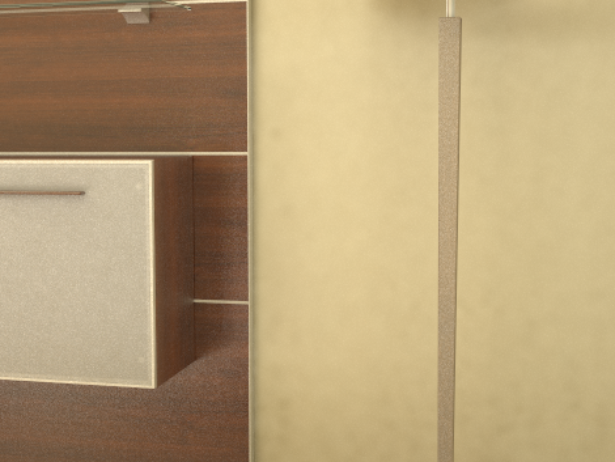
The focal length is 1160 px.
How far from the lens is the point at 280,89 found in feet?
10.2

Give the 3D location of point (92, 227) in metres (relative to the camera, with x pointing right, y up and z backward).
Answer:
(-0.54, 0.01, -2.85)

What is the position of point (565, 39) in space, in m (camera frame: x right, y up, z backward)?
(0.64, 0.48, -2.97)

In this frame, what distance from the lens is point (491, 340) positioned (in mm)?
3074

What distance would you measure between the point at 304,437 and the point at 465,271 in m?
0.64

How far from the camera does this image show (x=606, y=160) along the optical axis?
298 centimetres

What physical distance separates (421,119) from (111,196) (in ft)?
2.73

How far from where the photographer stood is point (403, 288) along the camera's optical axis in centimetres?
311

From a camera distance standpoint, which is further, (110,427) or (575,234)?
(110,427)

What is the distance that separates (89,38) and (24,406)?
1075 millimetres

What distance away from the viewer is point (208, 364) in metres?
3.19

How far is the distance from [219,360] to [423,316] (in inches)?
22.3

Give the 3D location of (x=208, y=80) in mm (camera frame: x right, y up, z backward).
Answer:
(-266, 405, -3112)

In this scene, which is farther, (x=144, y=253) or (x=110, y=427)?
(x=110, y=427)

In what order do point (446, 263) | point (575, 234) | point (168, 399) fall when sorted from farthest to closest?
point (168, 399)
point (575, 234)
point (446, 263)

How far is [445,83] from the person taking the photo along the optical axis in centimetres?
270

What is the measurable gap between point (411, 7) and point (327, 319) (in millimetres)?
854

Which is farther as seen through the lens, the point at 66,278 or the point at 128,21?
the point at 128,21

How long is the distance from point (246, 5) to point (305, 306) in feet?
2.70

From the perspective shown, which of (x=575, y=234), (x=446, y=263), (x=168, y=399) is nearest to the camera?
(x=446, y=263)

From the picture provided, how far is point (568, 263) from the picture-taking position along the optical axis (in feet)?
9.90

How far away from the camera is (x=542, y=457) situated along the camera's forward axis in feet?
10.1

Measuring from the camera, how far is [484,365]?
10.1 feet
